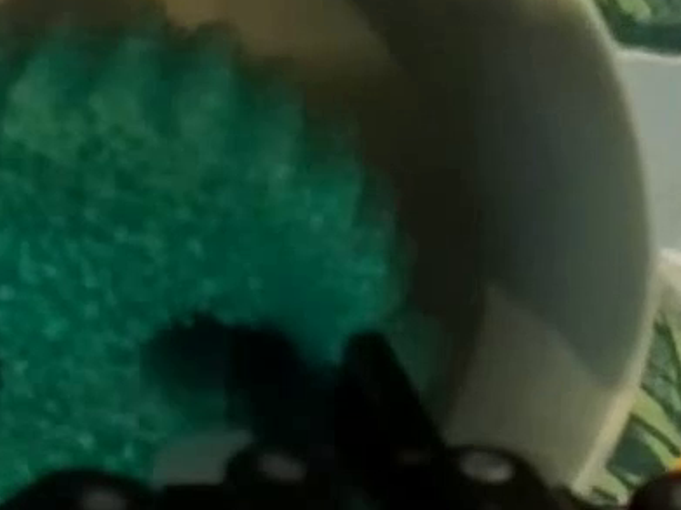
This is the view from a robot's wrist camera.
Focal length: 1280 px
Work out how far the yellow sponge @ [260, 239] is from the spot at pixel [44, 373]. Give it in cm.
not in frame
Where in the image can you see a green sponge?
[56, 235]
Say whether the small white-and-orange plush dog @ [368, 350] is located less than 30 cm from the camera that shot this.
no small white-and-orange plush dog in view
